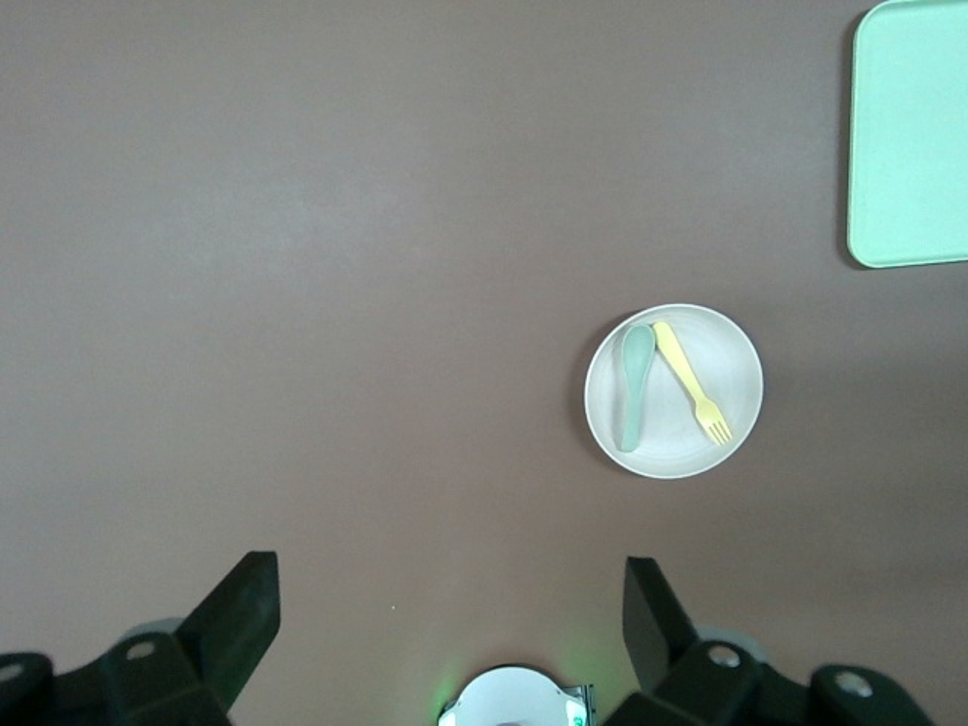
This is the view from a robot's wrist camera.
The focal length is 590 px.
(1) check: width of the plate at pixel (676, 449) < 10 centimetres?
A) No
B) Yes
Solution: A
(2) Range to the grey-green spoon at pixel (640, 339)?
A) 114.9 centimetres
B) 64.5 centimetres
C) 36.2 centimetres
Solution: B
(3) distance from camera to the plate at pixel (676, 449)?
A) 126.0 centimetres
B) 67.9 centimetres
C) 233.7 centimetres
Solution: B
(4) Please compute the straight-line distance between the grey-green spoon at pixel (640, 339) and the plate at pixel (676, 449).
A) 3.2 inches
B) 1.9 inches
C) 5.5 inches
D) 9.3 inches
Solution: C
